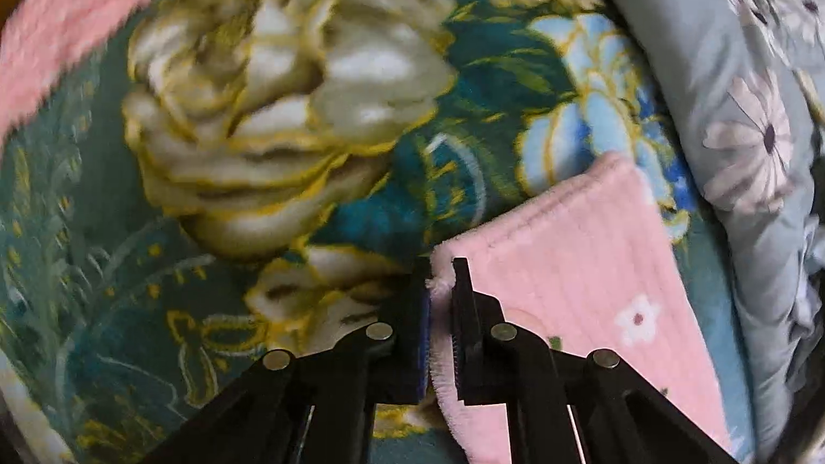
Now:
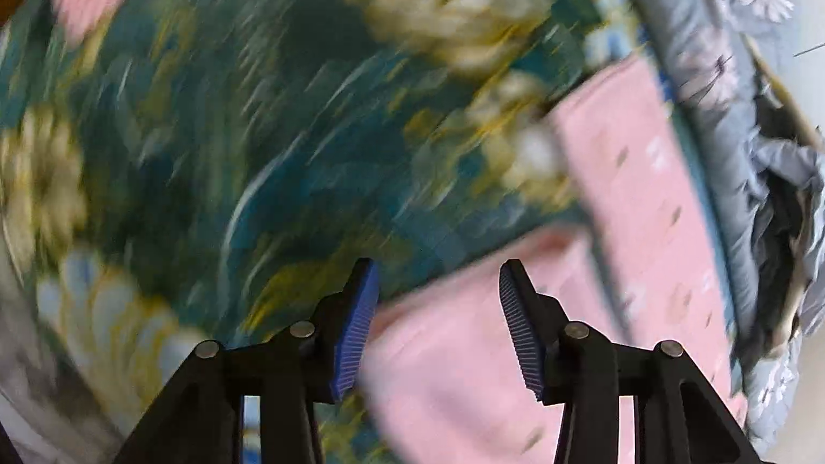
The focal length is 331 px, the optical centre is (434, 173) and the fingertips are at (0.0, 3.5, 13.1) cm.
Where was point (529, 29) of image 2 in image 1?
[390, 141]
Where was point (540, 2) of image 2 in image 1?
[422, 88]
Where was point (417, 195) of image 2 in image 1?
[185, 394]
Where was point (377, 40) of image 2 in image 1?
[151, 202]
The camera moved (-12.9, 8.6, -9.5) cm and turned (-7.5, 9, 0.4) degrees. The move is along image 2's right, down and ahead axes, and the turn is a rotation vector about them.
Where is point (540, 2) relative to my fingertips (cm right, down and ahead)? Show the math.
Match in image 1: (422, 88)
Lens distortion: too large to triangulate
Estimated depth ≈ 26.1 cm
Right of the camera ≈ 9.7 cm
Down from the camera ≈ -15.5 cm
Offset = (right, down, depth) - fingertips = (9.7, -15.5, 26.1) - (0.0, 3.5, 13.1) = (9.7, -19.0, 13.0) cm
Between the fingers? no
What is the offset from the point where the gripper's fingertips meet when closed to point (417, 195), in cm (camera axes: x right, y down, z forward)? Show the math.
Match in image 1: (185, 394)
Lens distortion: too large to triangulate
Estimated depth ≈ 18.7 cm
Right of the camera = (x - centre x) * depth / focal length = (417 - 434) * 18.7 / 331 = -1.0 cm
Down from the camera = (y - centre y) * depth / focal length = (195 - 173) * 18.7 / 331 = 1.2 cm
Offset = (right, down, depth) - fingertips = (-1.0, 1.2, 18.7) - (0.0, 3.5, 13.1) = (-1.0, -2.3, 5.6) cm
Between the fingers? no
